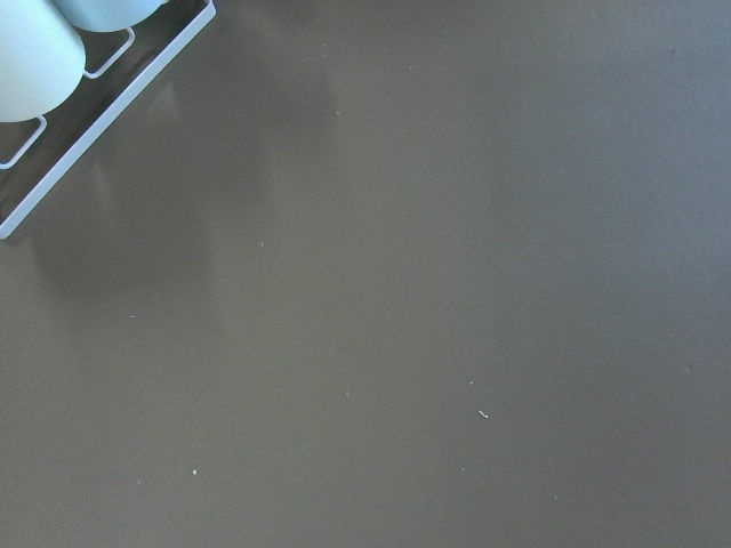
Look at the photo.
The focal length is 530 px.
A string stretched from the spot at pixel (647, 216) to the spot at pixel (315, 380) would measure 27.6cm.
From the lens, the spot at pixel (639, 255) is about 39.8cm away.
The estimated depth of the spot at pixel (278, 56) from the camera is 39.0cm.
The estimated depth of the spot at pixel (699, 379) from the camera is 39.5cm.
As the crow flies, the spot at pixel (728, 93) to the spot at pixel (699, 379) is 22.2cm.
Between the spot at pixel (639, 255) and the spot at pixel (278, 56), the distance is 30.6cm.
